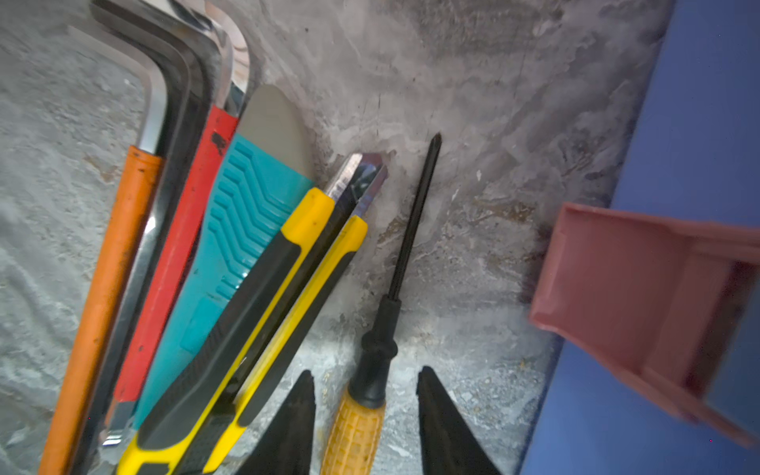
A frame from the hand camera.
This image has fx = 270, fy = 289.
**Which direction, left or right, should a viewer glance to move from the yellow-handled screwdriver at pixel 353,432 over to the orange stick at pixel 103,288 in this picture?**
left

**Which sits closer to the frame's right border: the yellow-and-black knife at pixel 263,296 or the orange stick at pixel 103,288?**
the yellow-and-black knife

**Trimming the image upward from its lower edge, which of the yellow-handled screwdriver at pixel 353,432 or the orange stick at pixel 103,288 is the last to be trimmed off?**
the orange stick

